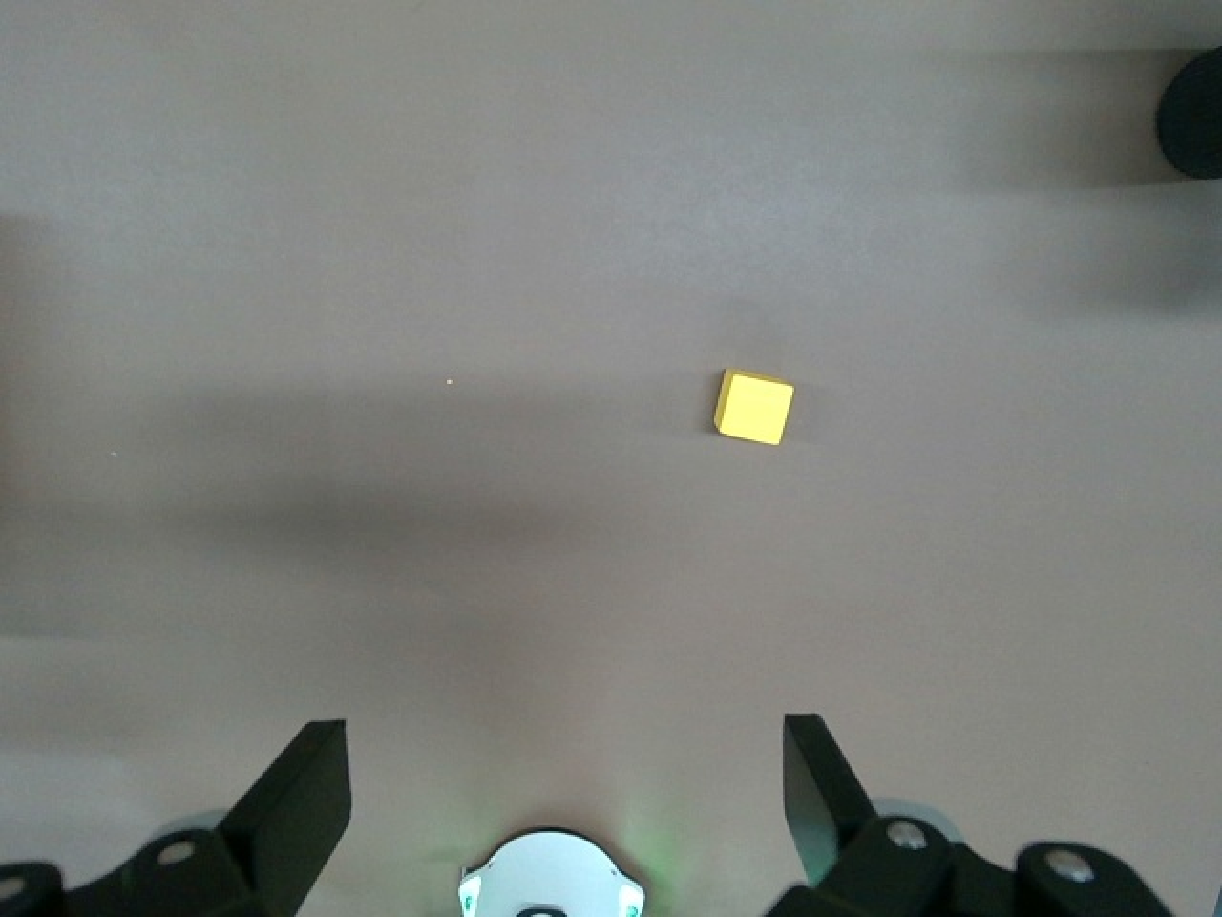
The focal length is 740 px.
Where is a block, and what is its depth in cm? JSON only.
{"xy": [753, 405], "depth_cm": 59.0}
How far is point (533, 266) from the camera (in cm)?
61.8
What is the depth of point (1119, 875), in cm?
9.4
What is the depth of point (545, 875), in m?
0.702
